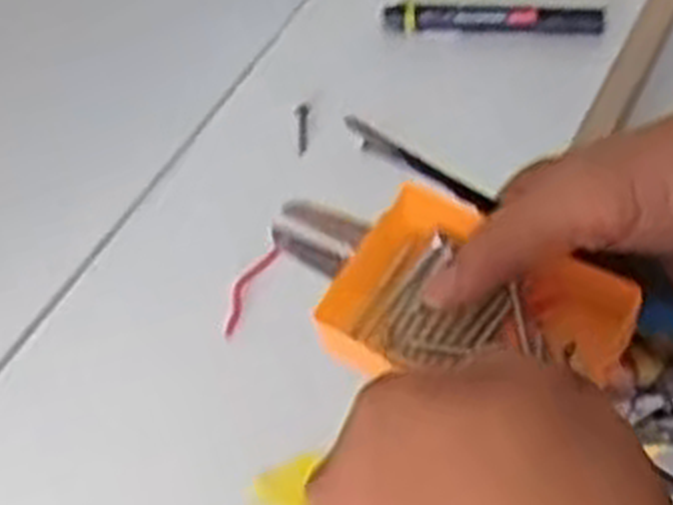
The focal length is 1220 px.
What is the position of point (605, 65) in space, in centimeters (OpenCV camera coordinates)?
(15.0, -10.5, 67.0)

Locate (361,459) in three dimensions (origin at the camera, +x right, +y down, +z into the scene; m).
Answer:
(0.006, 0.053, 0.312)

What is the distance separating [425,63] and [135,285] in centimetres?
20.4

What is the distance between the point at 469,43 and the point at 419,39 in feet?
0.095

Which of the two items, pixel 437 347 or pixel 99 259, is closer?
pixel 437 347

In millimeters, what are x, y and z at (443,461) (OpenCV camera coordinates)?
(26, 51, 296)

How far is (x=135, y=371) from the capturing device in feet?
1.957

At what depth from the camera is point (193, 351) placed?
0.607 m

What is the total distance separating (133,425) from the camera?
58.6 cm

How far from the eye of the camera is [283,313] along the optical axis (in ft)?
2.017

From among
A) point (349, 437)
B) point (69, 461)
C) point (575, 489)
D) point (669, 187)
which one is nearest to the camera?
point (575, 489)

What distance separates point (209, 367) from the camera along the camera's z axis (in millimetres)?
605

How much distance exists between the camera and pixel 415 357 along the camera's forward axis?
41.3 centimetres

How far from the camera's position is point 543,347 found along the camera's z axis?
16.14 inches

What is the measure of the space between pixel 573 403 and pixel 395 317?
0.398 feet

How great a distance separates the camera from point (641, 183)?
1.254 ft

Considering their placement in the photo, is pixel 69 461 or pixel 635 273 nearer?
pixel 635 273

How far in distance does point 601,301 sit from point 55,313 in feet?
0.973

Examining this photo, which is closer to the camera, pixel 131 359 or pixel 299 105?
pixel 131 359

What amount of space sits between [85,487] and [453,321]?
9.21 inches

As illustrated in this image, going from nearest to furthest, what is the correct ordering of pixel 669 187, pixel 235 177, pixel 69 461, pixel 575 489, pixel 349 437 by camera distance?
pixel 575 489 < pixel 349 437 < pixel 669 187 < pixel 69 461 < pixel 235 177

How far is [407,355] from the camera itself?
413 millimetres
